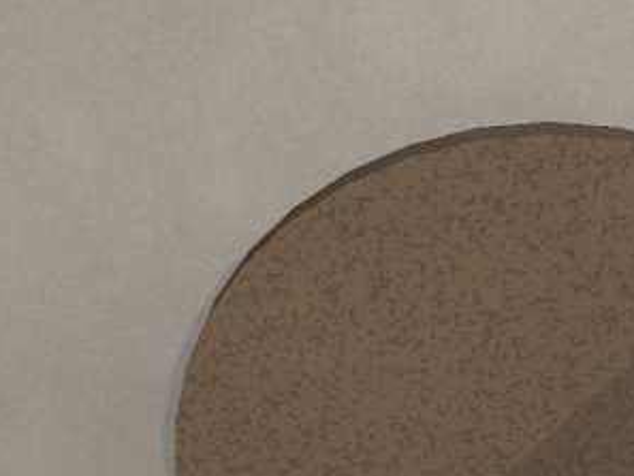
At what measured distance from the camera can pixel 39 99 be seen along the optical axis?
14.0 centimetres

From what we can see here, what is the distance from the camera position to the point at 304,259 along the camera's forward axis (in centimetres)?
14.0

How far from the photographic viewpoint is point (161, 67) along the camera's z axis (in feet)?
0.448

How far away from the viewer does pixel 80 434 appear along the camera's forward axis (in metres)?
0.160

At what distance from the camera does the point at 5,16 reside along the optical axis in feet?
0.446

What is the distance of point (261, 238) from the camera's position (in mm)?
144

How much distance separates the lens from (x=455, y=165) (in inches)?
5.24

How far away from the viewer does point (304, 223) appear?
138mm
